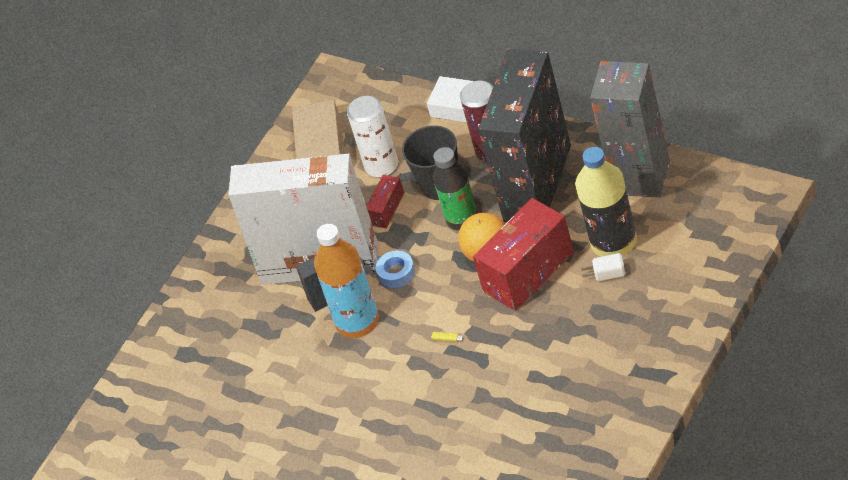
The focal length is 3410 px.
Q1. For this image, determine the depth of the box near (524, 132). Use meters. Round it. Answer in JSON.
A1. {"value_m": 4.9}

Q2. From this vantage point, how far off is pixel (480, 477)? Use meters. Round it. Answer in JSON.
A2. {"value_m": 4.8}

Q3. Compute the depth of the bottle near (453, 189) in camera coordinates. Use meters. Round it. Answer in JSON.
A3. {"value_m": 5.0}

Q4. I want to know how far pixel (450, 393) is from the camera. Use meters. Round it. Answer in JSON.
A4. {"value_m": 4.9}

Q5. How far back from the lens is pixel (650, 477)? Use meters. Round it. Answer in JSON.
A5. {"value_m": 4.7}

